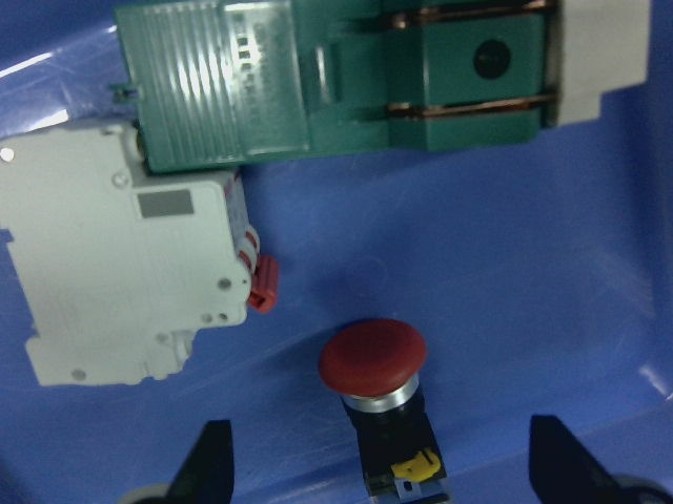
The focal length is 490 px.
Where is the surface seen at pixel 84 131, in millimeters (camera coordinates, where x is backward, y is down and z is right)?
(-124, -31, -65)

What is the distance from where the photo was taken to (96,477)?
209 millimetres

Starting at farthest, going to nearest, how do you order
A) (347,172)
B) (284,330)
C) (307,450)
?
(307,450), (284,330), (347,172)

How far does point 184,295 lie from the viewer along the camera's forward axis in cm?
14.2

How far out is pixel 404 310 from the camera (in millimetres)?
190

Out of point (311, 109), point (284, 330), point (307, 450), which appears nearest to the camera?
point (311, 109)

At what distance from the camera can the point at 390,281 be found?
0.18 metres

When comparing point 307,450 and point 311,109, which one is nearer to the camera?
point 311,109

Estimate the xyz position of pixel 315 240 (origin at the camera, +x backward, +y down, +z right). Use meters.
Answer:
(-0.176, -0.005, -0.008)

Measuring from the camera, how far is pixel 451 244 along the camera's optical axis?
0.18 metres

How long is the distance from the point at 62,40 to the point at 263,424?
0.515 feet

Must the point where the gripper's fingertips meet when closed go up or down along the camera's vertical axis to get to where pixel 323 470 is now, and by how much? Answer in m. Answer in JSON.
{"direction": "down", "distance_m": 0.039}

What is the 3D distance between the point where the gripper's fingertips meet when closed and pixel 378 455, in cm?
1.8

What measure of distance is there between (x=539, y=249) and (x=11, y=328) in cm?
19.9

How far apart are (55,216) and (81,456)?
4.88 inches

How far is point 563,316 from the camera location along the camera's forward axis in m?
0.20

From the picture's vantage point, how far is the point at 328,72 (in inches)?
4.98

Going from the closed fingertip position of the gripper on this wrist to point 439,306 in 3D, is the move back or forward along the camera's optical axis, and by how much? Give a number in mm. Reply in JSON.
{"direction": "forward", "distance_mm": 30}

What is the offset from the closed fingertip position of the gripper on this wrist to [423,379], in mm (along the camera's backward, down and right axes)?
(-42, -5, 22)

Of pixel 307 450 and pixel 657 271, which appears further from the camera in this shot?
pixel 307 450

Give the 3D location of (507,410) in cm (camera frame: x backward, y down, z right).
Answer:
(-21.1, 6.8, 7.3)

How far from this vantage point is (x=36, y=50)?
0.15 metres

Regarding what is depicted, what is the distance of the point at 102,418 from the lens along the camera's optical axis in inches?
7.80

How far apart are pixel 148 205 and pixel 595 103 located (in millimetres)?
121

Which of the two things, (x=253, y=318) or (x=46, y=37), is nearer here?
(x=46, y=37)

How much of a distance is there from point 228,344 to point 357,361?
0.05 metres
